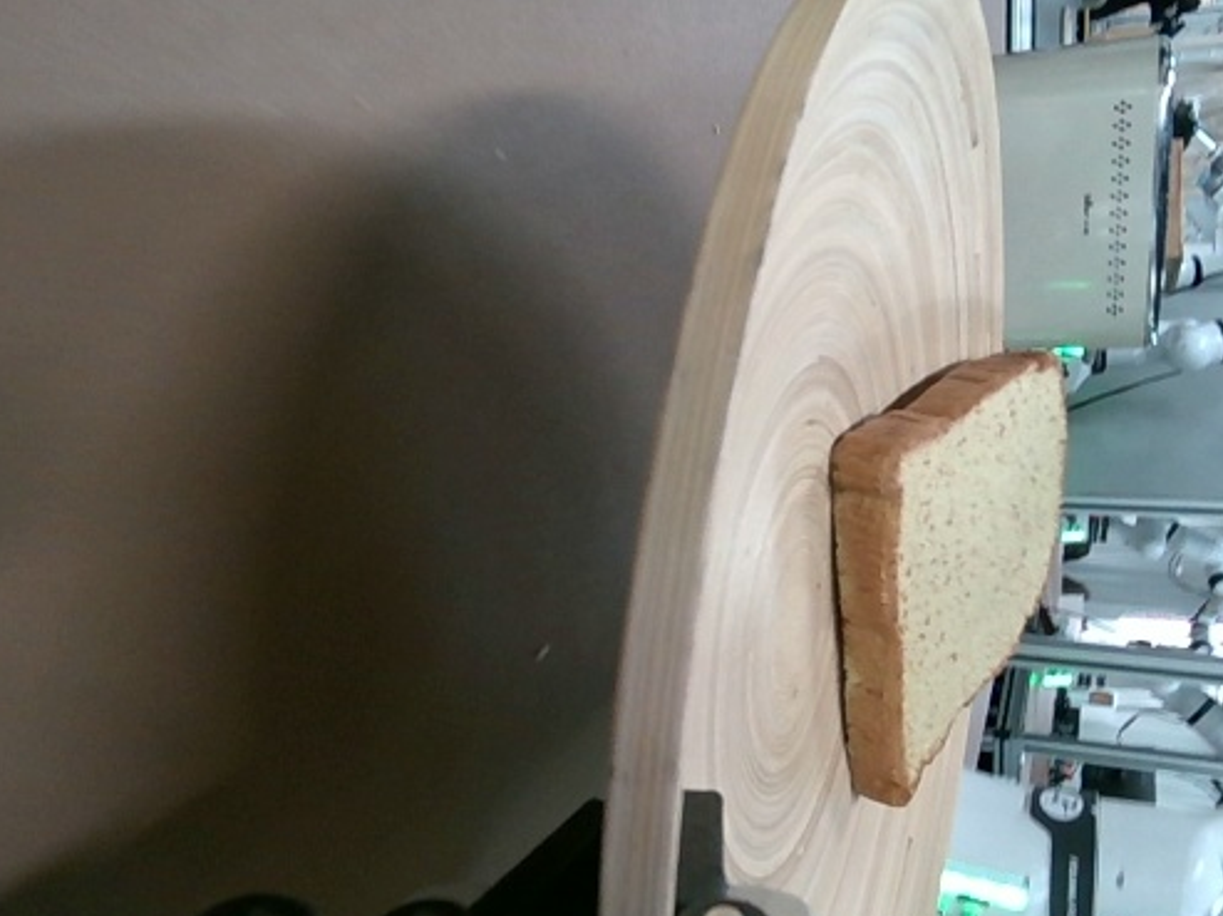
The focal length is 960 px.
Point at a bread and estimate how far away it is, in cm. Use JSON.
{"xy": [961, 549], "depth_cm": 23.8}
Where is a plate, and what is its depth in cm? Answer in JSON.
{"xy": [790, 599], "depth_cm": 19.7}
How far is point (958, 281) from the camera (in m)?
0.27
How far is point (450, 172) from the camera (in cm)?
21.7
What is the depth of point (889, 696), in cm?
22.6
